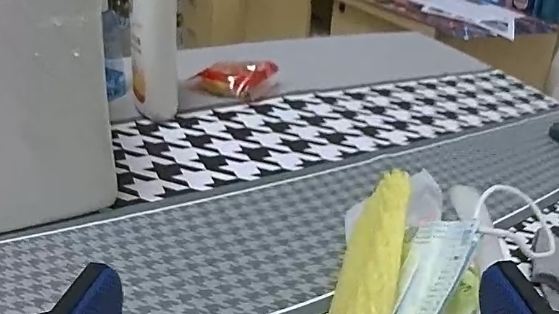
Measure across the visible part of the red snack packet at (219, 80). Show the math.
Actual span ~ 8.5 cm
Opposite edges: (188, 81), (271, 80)
Span in the image = sqrt((271 - 188)**2 + (81 - 80)**2) = 83 px
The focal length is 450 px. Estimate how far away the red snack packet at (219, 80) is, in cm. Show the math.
Depth = focal length * actual span / span in the image = 450 * 8.5 / 83 = 46.1 cm
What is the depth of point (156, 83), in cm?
36.1
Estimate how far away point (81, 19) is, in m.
0.206
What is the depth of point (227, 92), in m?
0.425
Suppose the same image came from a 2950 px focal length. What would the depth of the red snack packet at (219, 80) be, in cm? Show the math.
Depth = focal length * actual span / span in the image = 2950 * 8.5 / 83 = 302.1 cm
